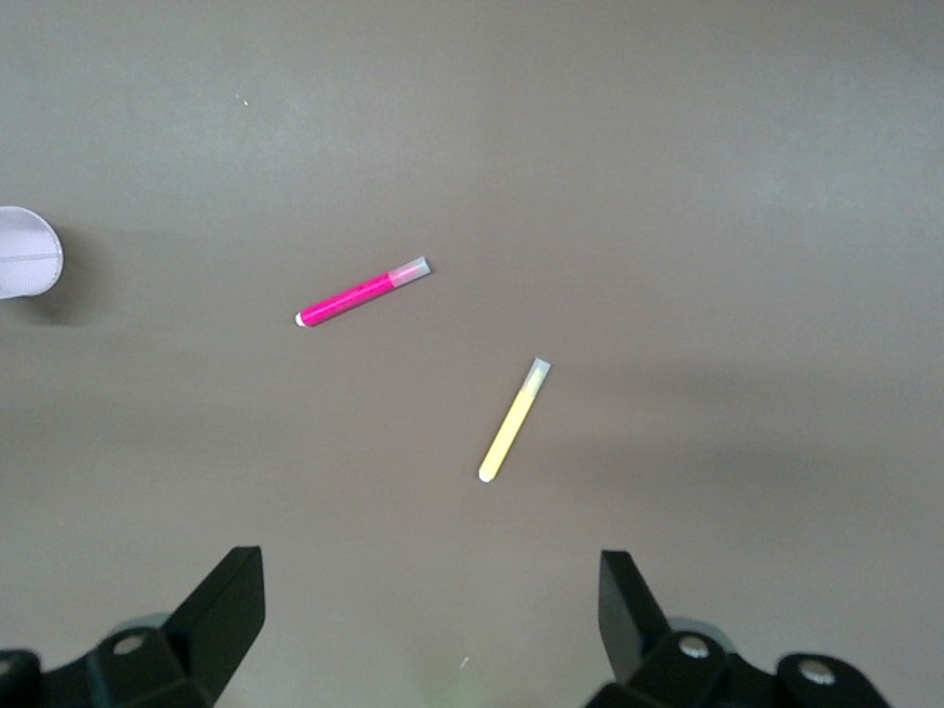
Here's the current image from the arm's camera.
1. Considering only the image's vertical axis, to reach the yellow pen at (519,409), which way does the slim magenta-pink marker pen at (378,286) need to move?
Down.
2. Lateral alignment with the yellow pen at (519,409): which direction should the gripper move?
Right.
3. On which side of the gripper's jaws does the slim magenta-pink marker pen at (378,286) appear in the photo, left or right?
Left.
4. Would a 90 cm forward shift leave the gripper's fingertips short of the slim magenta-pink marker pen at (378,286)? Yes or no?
No.
